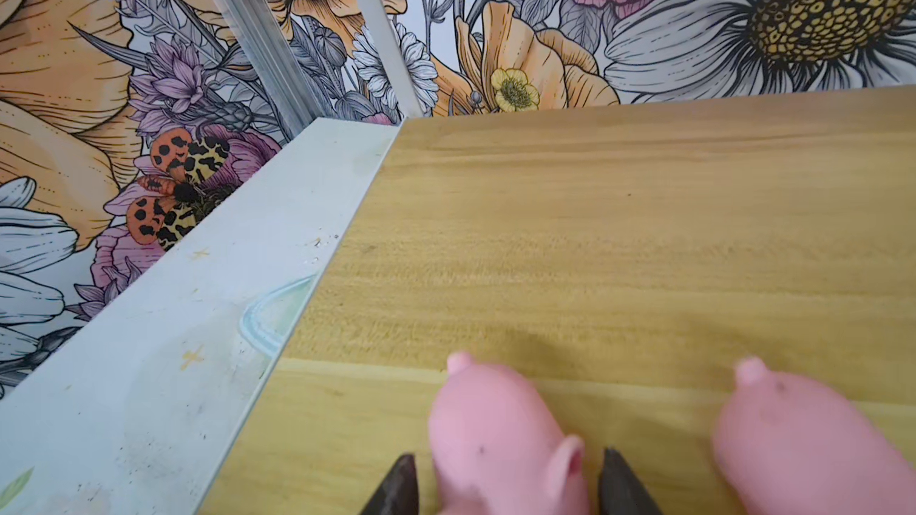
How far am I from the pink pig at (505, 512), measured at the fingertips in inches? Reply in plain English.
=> The pink pig at (505, 512) sits 0.6 inches from the gripper's fingertips.
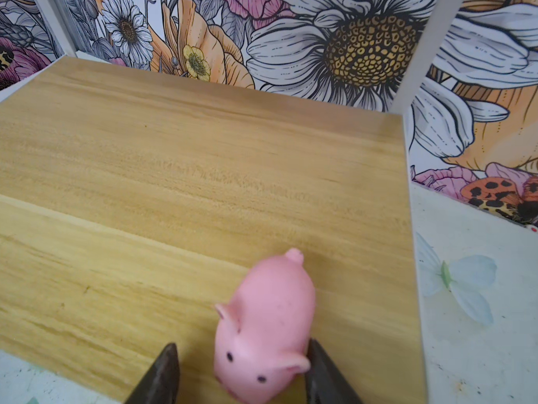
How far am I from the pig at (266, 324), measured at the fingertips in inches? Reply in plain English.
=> The pig at (266, 324) sits 0.8 inches from the gripper's fingertips.
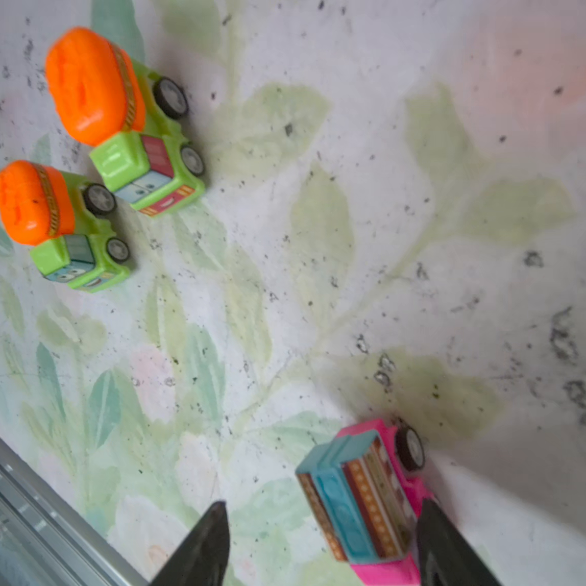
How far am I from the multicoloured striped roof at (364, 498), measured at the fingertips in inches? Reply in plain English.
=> The multicoloured striped roof at (364, 498) sits 0.6 inches from the gripper's fingertips.
